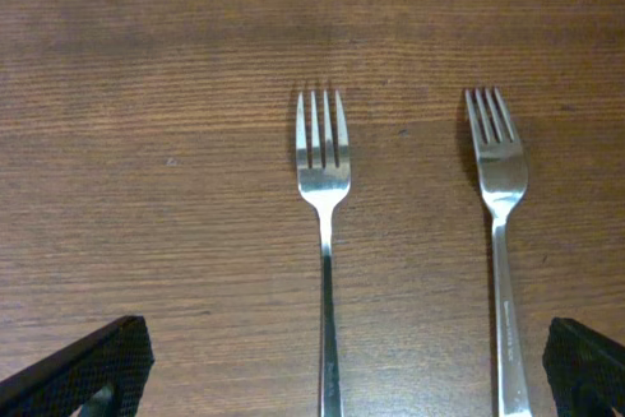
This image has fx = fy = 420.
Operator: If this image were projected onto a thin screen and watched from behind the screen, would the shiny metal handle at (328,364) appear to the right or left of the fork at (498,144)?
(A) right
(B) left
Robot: (A) right
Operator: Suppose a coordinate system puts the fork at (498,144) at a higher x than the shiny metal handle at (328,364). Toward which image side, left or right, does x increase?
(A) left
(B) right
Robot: (B) right
